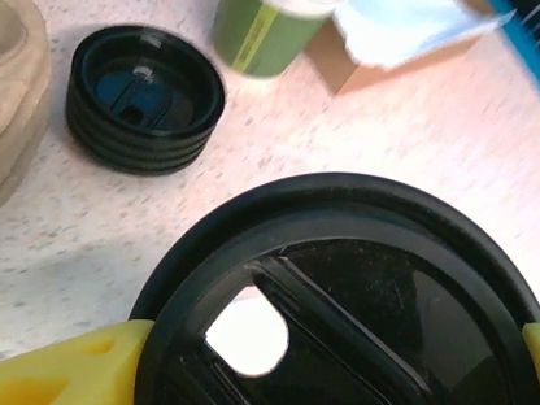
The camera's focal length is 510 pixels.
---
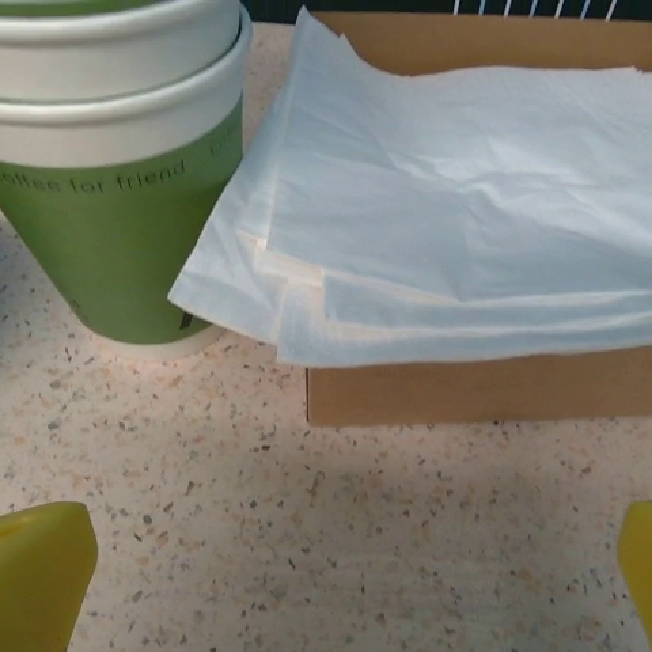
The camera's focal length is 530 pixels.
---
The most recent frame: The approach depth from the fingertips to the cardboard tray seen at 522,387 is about 0.078 metres.
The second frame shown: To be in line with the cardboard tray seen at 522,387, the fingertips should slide 0.055 metres to the right.
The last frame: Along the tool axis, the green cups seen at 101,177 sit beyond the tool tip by 0.063 metres.
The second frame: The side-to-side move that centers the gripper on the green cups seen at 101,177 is 0.061 metres to the left.
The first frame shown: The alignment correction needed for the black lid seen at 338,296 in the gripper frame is 0.000 metres to the left and 0.011 metres up.
